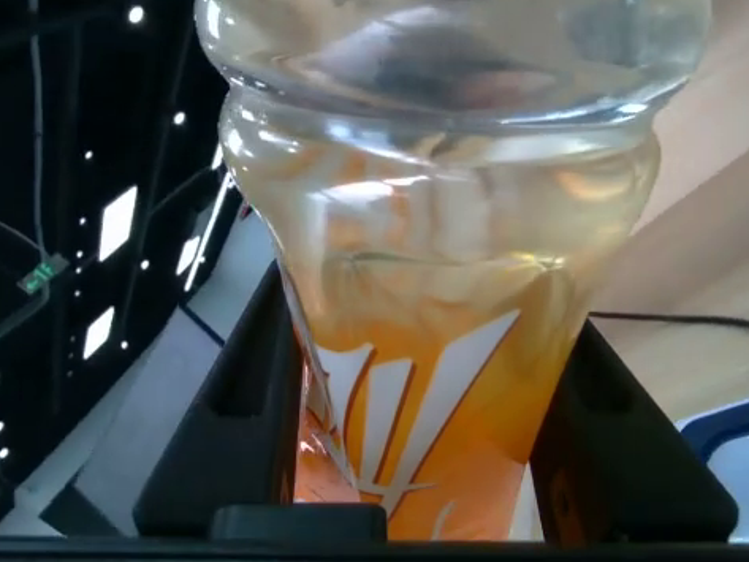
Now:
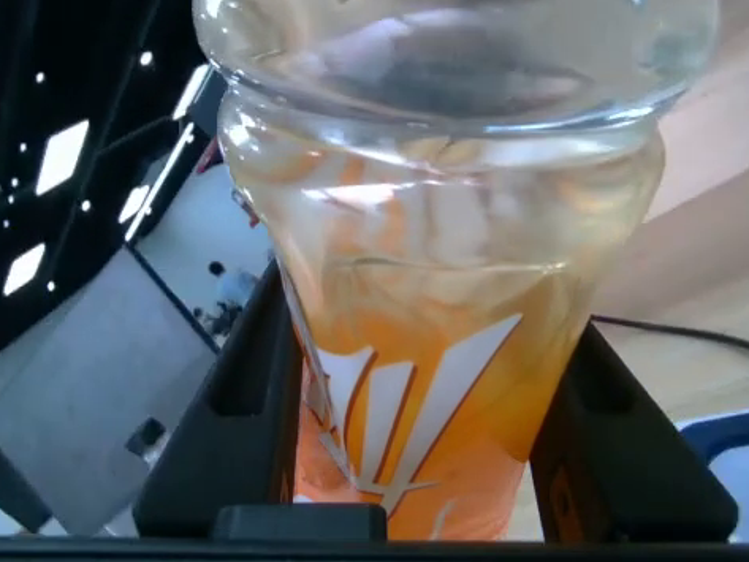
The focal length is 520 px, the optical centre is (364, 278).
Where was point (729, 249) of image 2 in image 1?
[742, 230]
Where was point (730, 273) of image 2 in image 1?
[745, 254]
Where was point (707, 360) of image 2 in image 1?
[728, 346]
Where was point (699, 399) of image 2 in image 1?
[721, 387]
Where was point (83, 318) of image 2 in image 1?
[151, 378]
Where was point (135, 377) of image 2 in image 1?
hidden
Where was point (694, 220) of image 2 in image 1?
[708, 204]
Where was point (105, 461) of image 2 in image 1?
hidden
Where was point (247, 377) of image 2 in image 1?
on the gripper
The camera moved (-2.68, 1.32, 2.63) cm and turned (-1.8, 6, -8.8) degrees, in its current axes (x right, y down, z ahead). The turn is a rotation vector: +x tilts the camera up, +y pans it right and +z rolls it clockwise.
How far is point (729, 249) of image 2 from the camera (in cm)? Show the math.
Same point in image 1: (742, 230)
Lens distortion: small
Without the rotation = (742, 230) rotated by (1.8, -6, 8.8) degrees = (669, 268)
Shift in x = 669 − 729 = -60 px
Pixels from centre = 669 − 364 = 305 px
Depth = (focal length × move right − pixels from centre × move ahead) / shift = (520 × (-2.68) − 305 × 2.63) / (-60) = (-1393.6 − 802.15) / (-60) = -2195.75 / (-60) = 36.6 cm
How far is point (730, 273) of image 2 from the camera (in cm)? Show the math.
Same point in image 1: (745, 254)
Lens distortion: small
Without the rotation = (745, 254) rotated by (1.8, -6, 8.8) degrees = (668, 291)
Shift in x = 668 − 730 = -62 px
Pixels from centre = 668 − 364 = 304 px
Depth = (focal length × move right − pixels from centre × move ahead) / shift = (520 × (-2.68) − 304 × 2.63) / (-62) = (-1393.6 − 799.52) / (-62) = -2193.12 / (-62) = 35.4 cm
